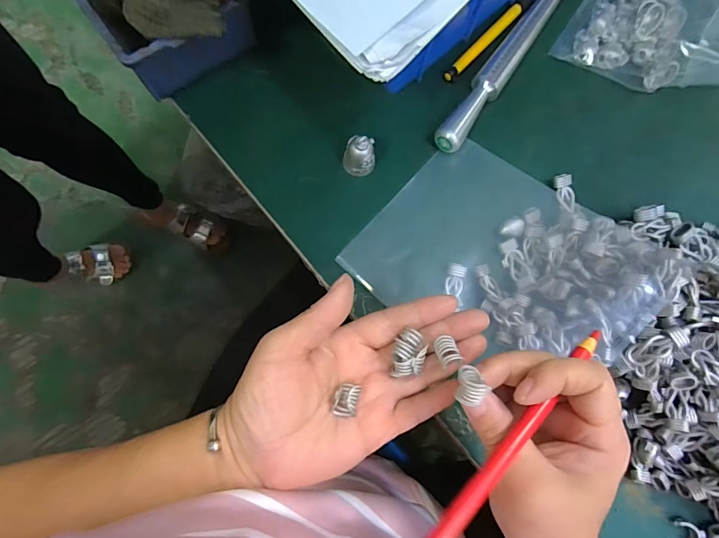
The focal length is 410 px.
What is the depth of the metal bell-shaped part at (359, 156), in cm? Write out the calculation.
Endpoints: (358, 135), (358, 177)
True size ≈ 3.2 cm
Size in pixels = 177 - 135 = 42 px
Distance from the camera = focal length · true size / size in pixels = 410 · 3.2 / 42 = 31.2 cm
